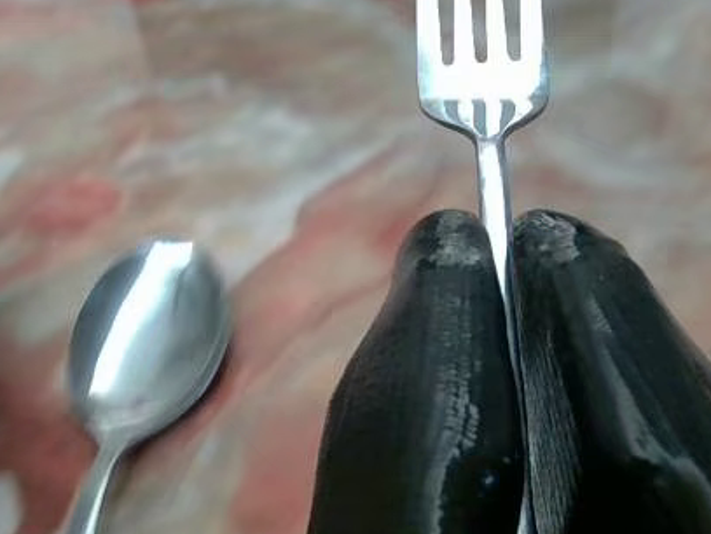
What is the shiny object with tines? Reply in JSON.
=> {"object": "fork"}
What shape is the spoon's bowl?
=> Oval
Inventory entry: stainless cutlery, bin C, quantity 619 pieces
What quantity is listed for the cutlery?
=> 619 pieces
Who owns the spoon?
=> The photo can't tell me who owns the spoon.
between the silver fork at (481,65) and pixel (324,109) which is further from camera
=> Pixel (324,109), it's more distant.
